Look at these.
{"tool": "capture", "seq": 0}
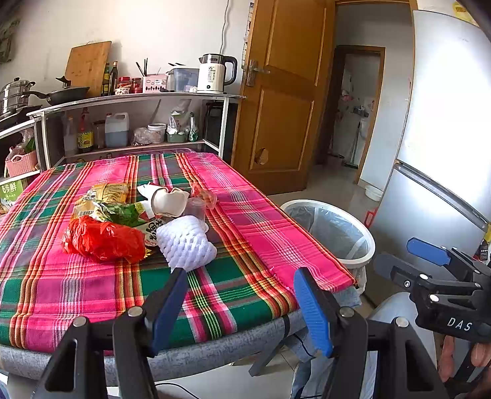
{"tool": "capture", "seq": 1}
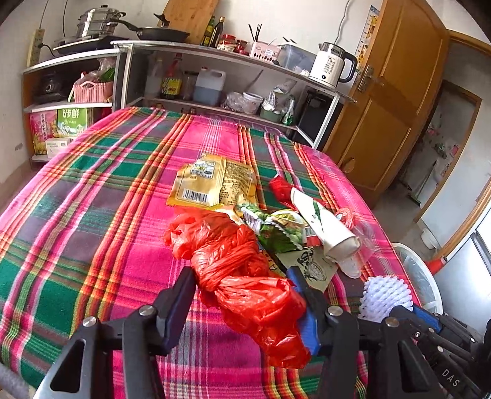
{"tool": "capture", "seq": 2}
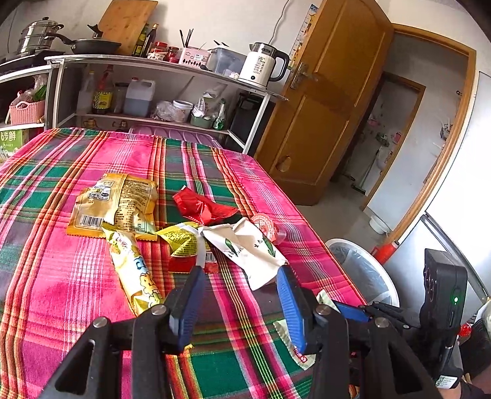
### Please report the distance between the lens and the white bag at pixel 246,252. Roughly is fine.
178mm

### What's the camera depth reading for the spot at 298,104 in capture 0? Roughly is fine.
1373mm

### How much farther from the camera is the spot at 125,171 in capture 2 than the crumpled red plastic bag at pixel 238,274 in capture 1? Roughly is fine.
182mm

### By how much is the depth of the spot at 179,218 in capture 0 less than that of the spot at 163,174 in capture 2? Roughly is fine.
100mm

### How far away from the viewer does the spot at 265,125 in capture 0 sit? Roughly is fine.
1319mm

